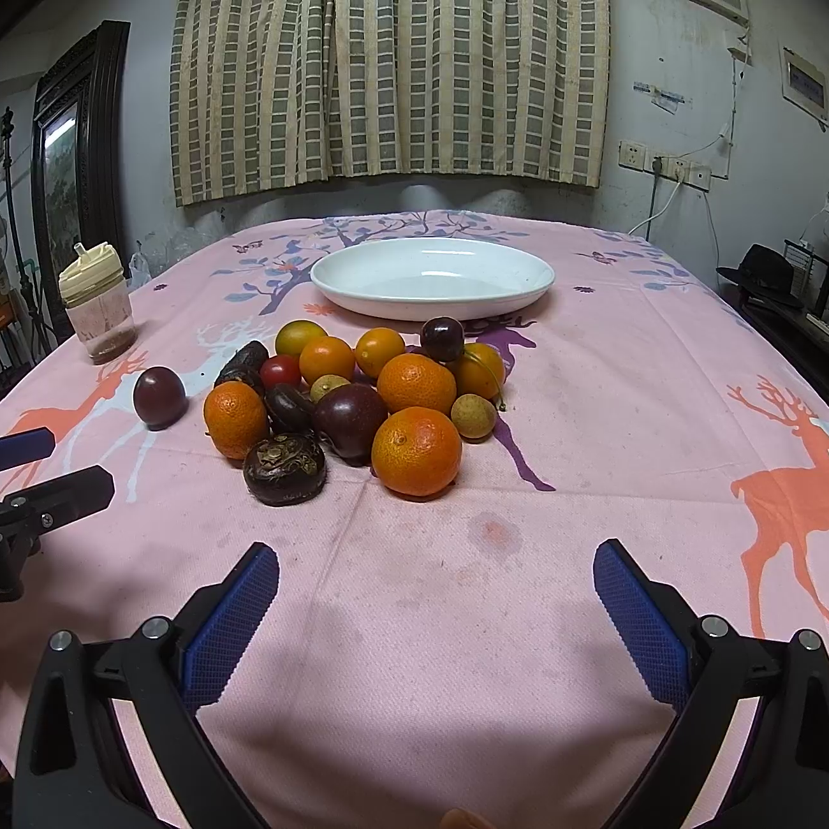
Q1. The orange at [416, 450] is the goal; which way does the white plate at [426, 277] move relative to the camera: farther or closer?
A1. closer

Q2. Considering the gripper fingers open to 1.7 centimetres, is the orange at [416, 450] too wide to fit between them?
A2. yes

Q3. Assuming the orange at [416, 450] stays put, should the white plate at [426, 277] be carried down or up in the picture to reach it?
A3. down

